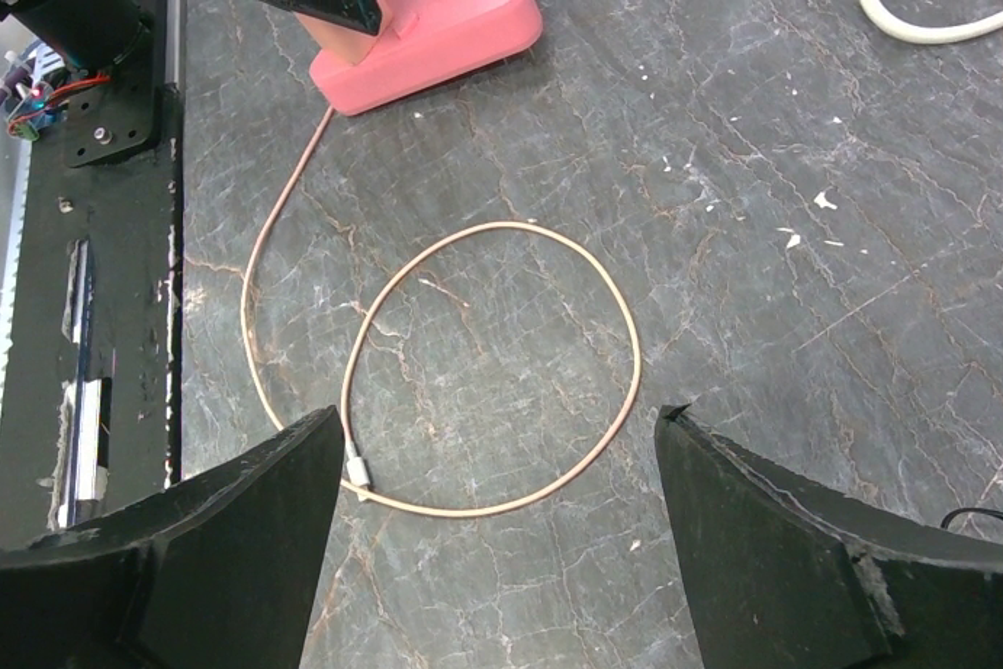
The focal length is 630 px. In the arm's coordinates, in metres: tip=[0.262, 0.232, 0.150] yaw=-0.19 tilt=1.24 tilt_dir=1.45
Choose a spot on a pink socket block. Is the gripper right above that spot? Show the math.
Pink socket block: at (446, 37)
Where the gripper would land: (568, 494)
Error right in the image ≈ -0.052 m
Error up in the image ≈ 0.237 m
Image right, in the arm's axes = (cos(yaw), sin(yaw)) = (cos(-0.19), sin(-0.19)) = (0.982, -0.189)
Image up, in the arm's axes = (-sin(yaw), cos(yaw)) = (0.189, 0.982)
Move = error right × image right + error up × image up = -0.052 × (0.982, -0.189) + 0.237 × (0.189, 0.982) = (-0.006, 0.243) m
New position = tip + move = (0.262, 0.232) + (-0.006, 0.243) = (0.256, 0.475) m
Length of the move = √((-0.006)² + 0.243²) = 0.243 m
Lined up (within 0.02 m)? 0.243 ≥ 0.02, so no
